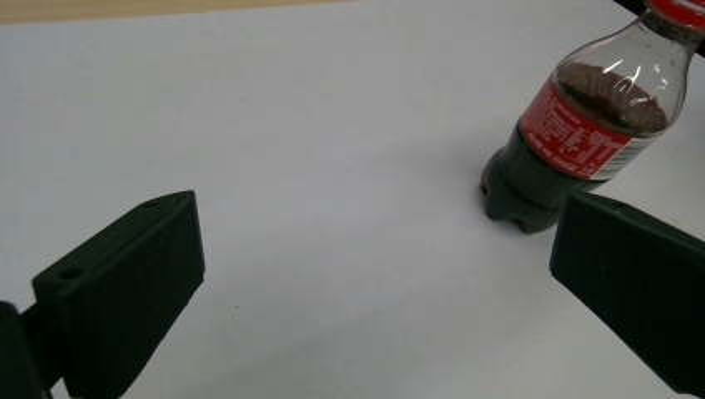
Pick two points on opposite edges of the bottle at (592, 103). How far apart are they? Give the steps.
Actual size ≈ 6.1 cm
Endpoints: (558, 65), (637, 154)
Size in the image = √((637 - 558)² + (154 - 65)²) = 119 px
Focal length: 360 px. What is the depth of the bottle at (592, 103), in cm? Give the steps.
Depth = focal length · actual size / size in the image = 360 · 6.1 / 119 = 18.5 cm
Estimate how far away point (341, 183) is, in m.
0.255
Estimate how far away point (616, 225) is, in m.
0.078
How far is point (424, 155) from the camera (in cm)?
28.6
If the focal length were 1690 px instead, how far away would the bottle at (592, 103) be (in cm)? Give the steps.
Depth = focal length · actual size / size in the image = 1690 · 6.1 / 119 = 86.6 cm
